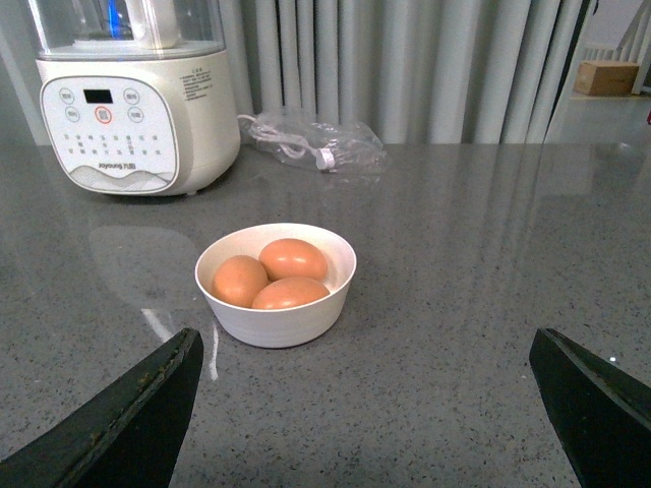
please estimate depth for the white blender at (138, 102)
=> 42.5 cm or so.
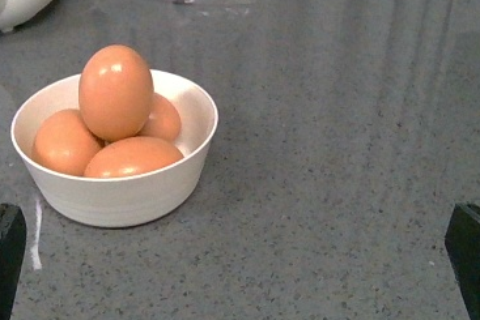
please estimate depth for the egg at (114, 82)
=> 28.1 cm or so.
